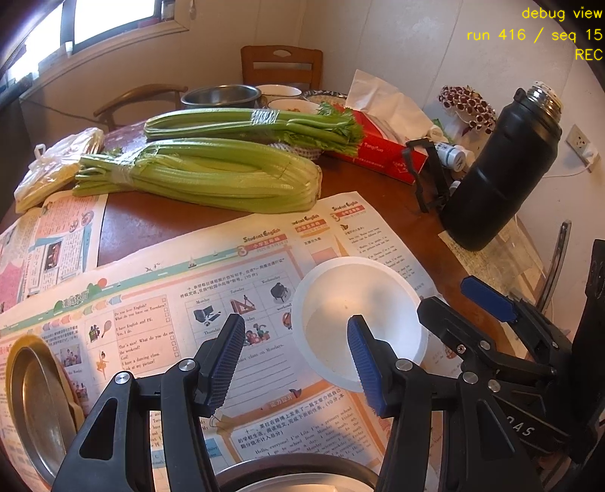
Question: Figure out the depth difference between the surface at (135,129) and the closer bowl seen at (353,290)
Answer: 176 millimetres

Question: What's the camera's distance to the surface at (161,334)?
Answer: 173 millimetres

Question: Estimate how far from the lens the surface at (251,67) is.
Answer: 752 millimetres

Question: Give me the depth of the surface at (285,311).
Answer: 208 millimetres

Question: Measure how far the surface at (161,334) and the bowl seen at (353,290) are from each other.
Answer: 177 millimetres

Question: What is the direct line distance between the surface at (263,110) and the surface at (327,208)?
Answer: 171 millimetres

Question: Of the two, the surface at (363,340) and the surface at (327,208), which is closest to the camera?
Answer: the surface at (363,340)

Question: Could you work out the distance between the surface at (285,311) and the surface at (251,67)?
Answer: 1057 millimetres

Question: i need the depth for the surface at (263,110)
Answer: 283 millimetres

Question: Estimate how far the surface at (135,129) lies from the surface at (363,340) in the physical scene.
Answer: 601 millimetres

